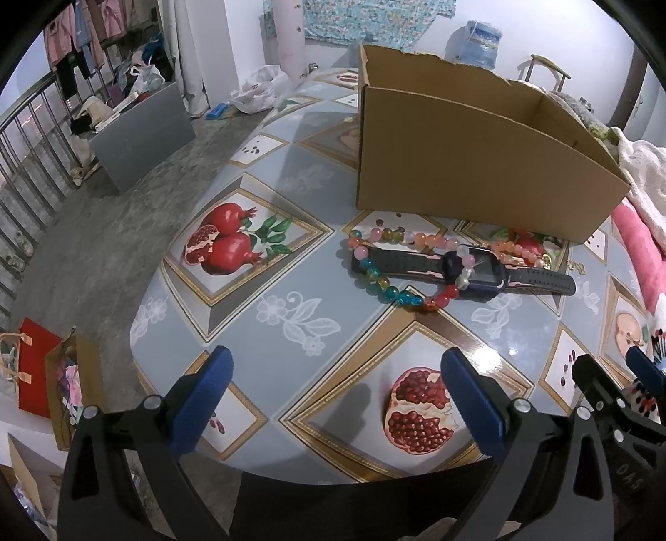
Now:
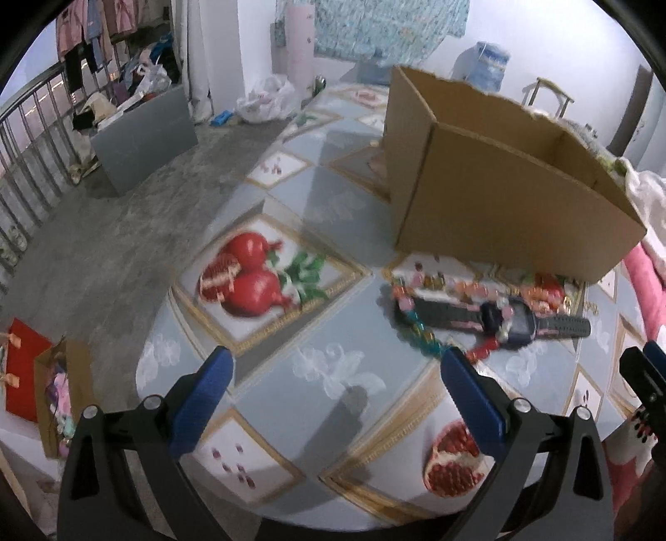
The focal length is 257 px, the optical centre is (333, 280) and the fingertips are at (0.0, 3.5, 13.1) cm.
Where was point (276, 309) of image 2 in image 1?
[246, 265]
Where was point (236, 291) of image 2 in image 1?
[214, 253]
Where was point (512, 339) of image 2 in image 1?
[476, 288]
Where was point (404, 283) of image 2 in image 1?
[360, 235]
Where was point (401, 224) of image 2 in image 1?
[358, 183]
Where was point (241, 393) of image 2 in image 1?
[213, 338]
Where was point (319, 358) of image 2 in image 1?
[280, 305]
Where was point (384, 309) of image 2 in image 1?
[343, 260]
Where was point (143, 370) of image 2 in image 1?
[135, 329]
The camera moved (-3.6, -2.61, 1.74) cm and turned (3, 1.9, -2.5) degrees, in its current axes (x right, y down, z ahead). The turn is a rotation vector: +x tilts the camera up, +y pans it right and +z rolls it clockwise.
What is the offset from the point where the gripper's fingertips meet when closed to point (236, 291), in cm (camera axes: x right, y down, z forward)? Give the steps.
Match in image 1: (214, 253)
Lens distortion: too large to triangulate
Depth by eye: about 18.8 cm
Right of the camera: about -7.5 cm
Down from the camera: about 0.8 cm
Offset = (right, down, depth) - fingertips = (-7.5, 0.8, 18.8) - (0.0, 3.5, 13.1) = (-7.5, -2.7, 5.7) cm
Between the fingers? no
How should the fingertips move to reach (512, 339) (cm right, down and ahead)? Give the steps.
Match in image 1: (476, 288)
Lens distortion: too large to triangulate
Depth by eye: about 16.2 cm
Right of the camera: about 14.1 cm
Down from the camera: about 4.6 cm
Offset = (right, down, depth) - fingertips = (14.1, 4.6, 16.2) - (0.0, 3.5, 13.1) = (14.1, 1.1, 3.1) cm
Between the fingers? no
